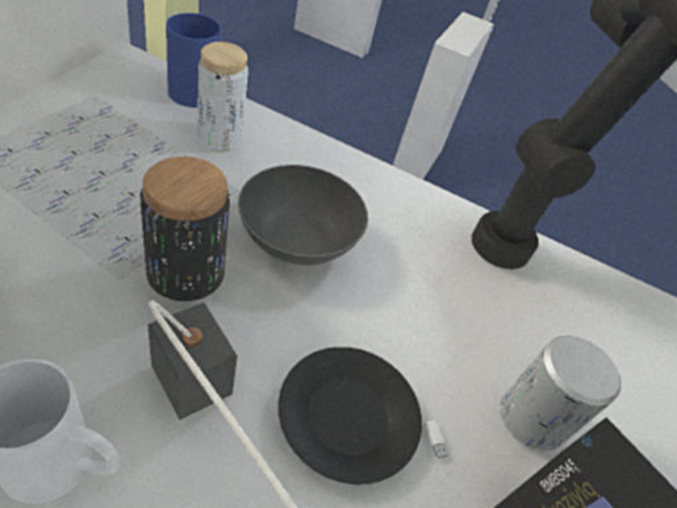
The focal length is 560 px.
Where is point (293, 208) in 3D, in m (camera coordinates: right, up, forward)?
(-0.060, 0.060, 0.742)

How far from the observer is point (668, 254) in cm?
221.3

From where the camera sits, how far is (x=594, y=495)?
16.16 inches

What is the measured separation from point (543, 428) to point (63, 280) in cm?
52.3

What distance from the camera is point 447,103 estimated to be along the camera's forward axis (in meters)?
1.905

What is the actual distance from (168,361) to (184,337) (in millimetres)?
25

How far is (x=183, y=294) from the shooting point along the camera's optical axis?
0.603 m

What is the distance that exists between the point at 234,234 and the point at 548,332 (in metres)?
0.407

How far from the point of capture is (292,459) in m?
0.527

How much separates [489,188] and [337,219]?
166.8 cm

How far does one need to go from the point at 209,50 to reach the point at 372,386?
0.467 m

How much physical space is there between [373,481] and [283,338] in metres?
0.178

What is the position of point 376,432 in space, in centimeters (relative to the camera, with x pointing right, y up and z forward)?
(3.8, -17.7, 55.9)

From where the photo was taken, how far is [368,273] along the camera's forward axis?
70.4cm

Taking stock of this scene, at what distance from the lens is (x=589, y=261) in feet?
2.632

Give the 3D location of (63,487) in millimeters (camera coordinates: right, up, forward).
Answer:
(-228, -194, 458)

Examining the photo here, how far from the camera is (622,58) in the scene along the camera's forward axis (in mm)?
578

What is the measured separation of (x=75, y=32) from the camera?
836 mm
